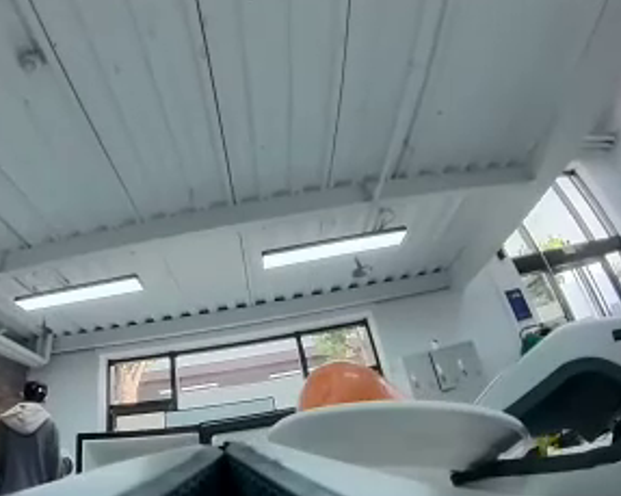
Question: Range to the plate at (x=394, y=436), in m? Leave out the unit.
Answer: 0.12

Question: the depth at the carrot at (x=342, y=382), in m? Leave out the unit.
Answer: 0.14

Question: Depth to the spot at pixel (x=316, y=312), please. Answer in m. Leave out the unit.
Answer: 4.19

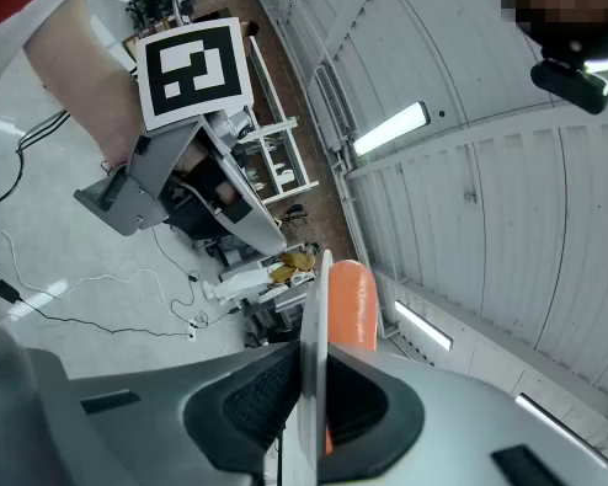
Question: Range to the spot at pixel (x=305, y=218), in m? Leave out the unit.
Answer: 3.40

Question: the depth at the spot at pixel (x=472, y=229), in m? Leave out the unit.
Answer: 1.41

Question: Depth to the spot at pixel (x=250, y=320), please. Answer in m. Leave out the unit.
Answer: 3.34

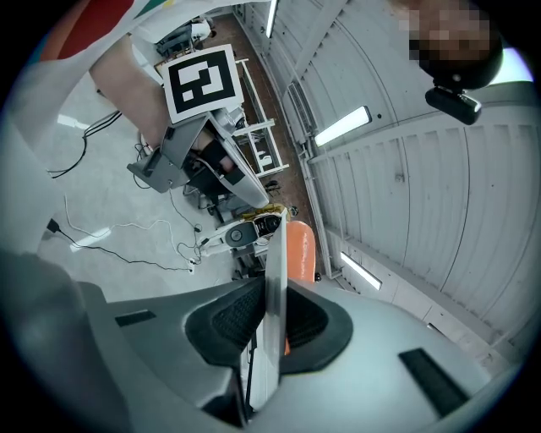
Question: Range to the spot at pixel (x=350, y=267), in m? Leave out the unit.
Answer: 3.06

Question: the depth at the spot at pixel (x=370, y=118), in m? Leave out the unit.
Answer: 0.93

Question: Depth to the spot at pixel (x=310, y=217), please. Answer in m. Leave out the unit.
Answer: 3.56

